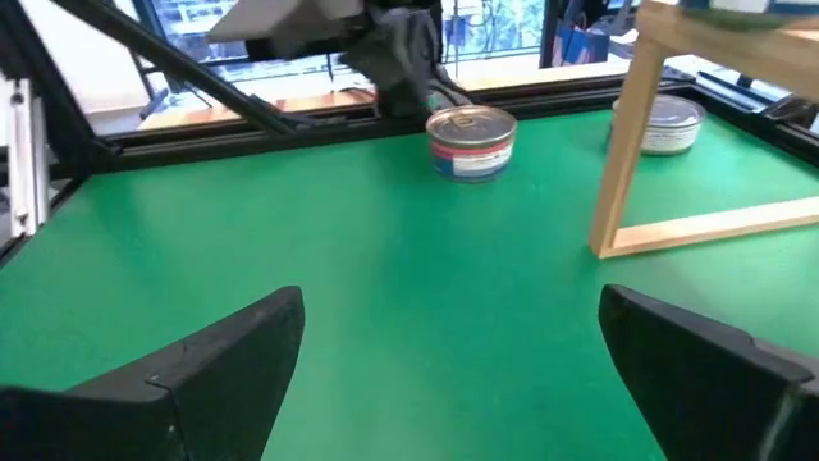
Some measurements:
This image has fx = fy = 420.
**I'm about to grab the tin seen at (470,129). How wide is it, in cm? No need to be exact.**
8

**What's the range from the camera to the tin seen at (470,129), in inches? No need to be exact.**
15

